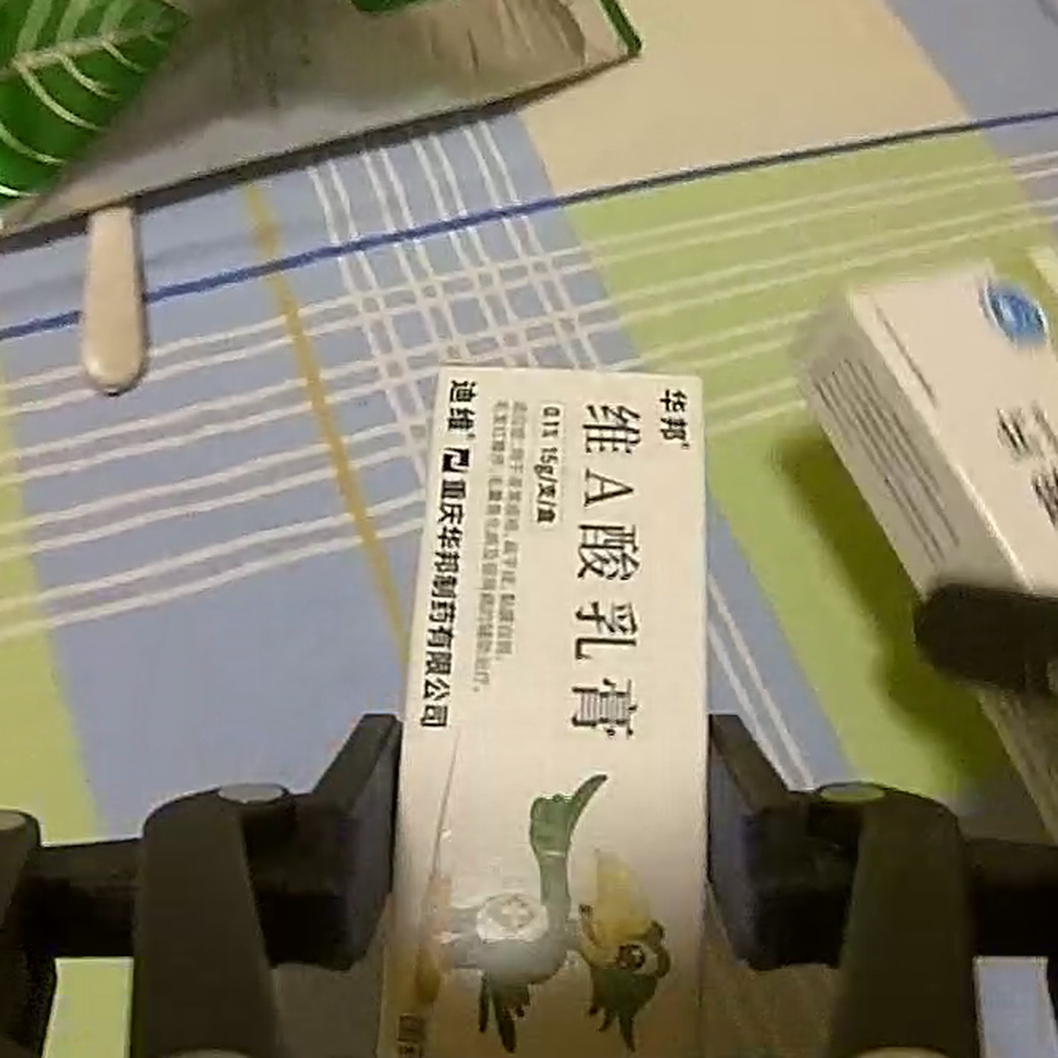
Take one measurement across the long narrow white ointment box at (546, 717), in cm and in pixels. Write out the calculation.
Physical size ≈ 3.5 cm
Opposite edges: (404, 708), (705, 729)
Size in pixels = √((705 - 404)² + (729 - 708)²) = 302 px
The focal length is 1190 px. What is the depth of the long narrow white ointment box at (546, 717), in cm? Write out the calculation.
Distance from the camera = focal length · physical size / size in pixels = 1190 · 3.5 / 302 = 13.8 cm
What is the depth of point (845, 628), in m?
0.254
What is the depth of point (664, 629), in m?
0.141
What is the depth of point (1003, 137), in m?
0.350
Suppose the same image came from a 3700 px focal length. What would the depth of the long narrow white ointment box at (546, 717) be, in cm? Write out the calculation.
Distance from the camera = focal length · physical size / size in pixels = 3700 · 3.5 / 302 = 42.9 cm
